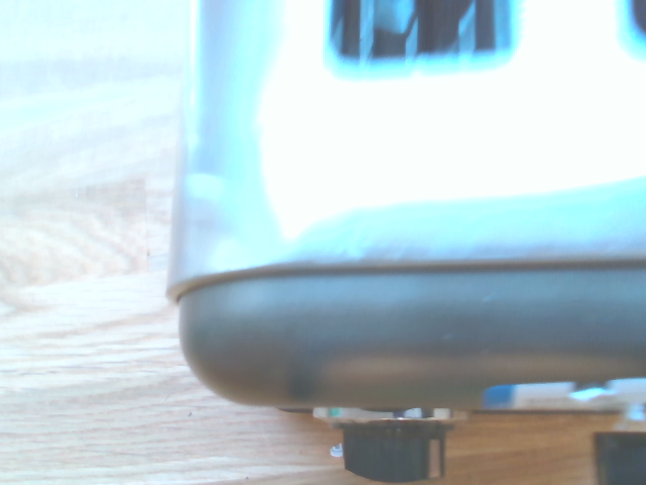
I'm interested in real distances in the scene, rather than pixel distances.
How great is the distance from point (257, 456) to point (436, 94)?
0.20 m

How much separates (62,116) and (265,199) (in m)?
0.24

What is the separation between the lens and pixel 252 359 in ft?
0.39

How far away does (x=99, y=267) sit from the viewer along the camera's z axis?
29.6cm

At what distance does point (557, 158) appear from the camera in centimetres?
11.0

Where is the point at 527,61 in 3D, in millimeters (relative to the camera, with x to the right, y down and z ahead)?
(38, -33, 115)

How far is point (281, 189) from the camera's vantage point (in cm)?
11.5

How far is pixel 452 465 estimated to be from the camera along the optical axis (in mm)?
249

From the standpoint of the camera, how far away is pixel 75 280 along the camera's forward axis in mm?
296

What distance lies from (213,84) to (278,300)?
0.05 m

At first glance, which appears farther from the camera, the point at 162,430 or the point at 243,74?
the point at 162,430

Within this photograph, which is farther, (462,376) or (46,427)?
(46,427)

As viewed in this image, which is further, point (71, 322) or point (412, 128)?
point (71, 322)

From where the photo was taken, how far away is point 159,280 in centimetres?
29.1

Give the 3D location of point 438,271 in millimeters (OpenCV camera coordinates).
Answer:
(20, 6, 110)

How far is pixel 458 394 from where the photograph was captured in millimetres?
116

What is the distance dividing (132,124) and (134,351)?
0.11 meters
